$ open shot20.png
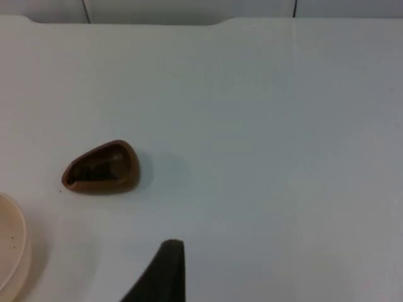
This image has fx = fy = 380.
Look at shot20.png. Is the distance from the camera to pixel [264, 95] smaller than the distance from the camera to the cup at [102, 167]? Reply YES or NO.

NO

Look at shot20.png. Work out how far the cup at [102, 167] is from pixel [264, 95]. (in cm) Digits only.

26.4

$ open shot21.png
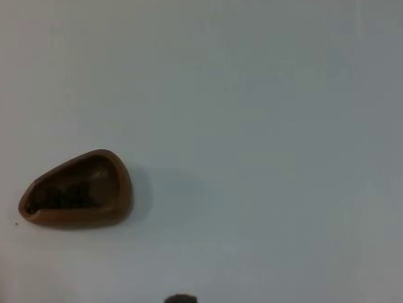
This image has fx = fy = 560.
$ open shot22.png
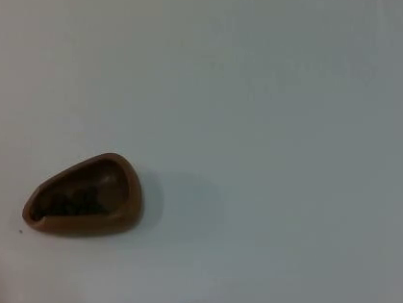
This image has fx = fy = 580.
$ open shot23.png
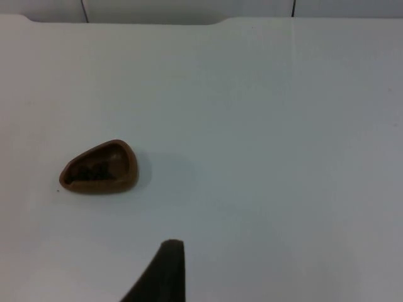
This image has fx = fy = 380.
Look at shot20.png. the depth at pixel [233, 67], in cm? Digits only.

63.3

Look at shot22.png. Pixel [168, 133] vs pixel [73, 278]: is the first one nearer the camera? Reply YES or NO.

NO

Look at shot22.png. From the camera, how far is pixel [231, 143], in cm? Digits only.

53.9

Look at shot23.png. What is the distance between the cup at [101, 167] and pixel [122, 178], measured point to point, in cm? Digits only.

4.7

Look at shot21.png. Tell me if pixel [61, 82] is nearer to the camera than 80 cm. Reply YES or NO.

YES

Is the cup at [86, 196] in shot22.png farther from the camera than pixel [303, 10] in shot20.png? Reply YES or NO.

NO

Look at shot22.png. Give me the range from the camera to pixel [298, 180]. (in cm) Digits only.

50.2

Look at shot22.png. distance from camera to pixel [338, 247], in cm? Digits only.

45.1

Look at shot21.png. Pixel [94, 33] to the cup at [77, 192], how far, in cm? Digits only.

25.0

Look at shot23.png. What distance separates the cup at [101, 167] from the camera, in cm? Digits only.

49.4

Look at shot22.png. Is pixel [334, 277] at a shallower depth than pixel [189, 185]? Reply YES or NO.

YES

